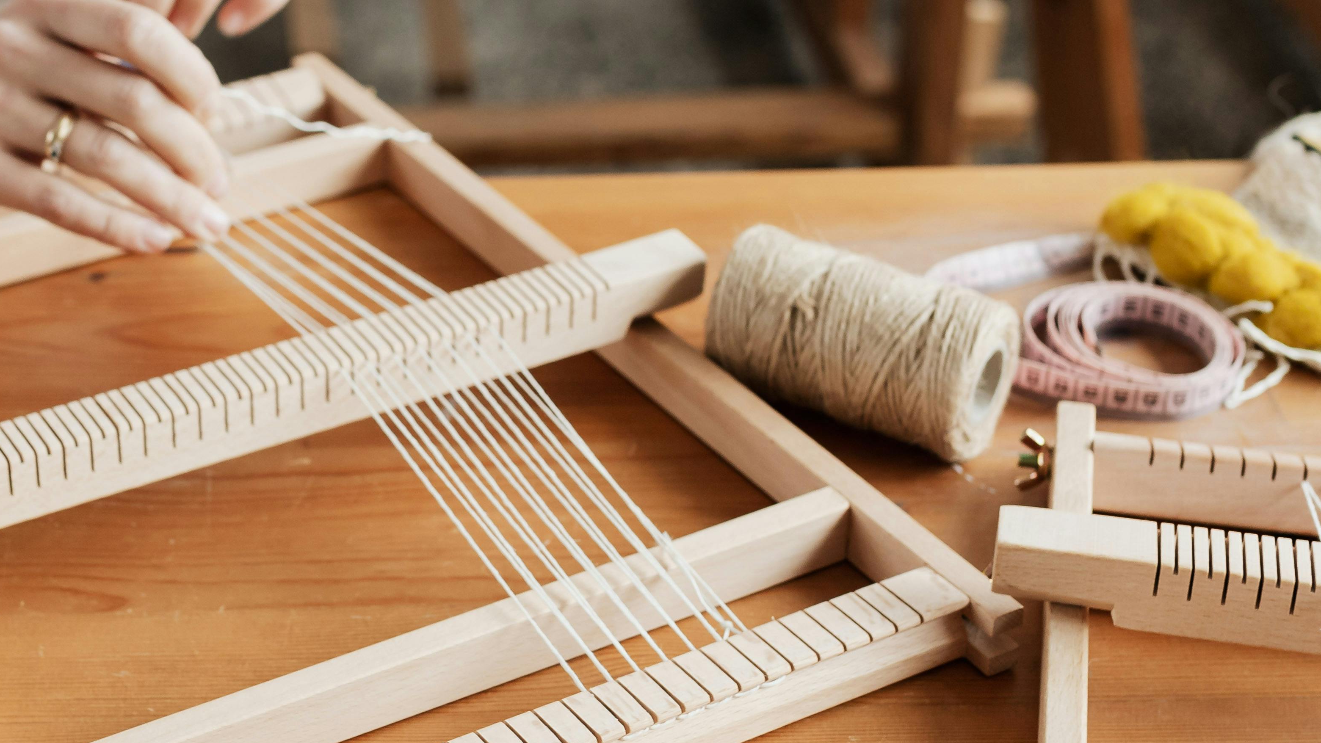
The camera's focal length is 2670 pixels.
Find out if the spool of beige twine is farther than 2000 mm from the camera
(yes/no)
no

What is the depth value of the pink measuring tape? Use millimetres. No need to be exact. Number only.
1062

Which object, the surface at (673, 369) or the surface at (846, 715), has more distance to the camera?
surface at (673, 369)

Range to the surface at (1061, 696)? Use millimetres. No need to be exact. Number only.
860

How much distance separates the camera from the surface at (102, 36)? Use millimetres. No need to be exact. Number only.
1019

how far away is the spool of beige twine at (864, 341) from the pink measuring tape at (1093, 313)
Use millimetres. No need to be exact. Number only.
136

